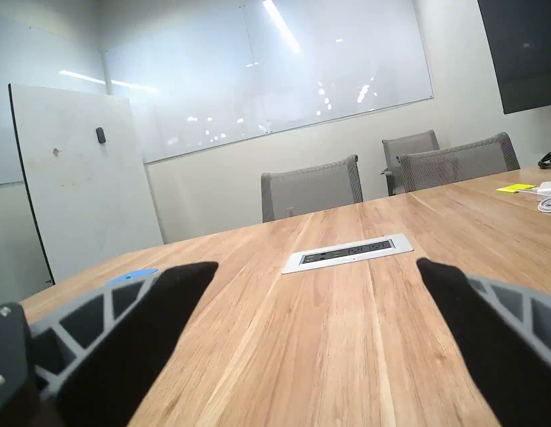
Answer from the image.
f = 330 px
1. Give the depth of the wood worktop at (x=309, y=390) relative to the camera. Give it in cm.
It's roughly 29.4 centimeters from the lens.
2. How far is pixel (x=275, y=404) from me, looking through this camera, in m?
0.287 meters from the camera.
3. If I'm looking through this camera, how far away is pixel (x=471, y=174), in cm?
I'd say 113.9 centimeters.
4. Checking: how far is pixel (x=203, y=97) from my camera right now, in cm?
309.6 centimeters or so.
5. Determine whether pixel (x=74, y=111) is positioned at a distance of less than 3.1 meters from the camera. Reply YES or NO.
YES
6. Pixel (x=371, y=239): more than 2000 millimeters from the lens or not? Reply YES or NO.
NO
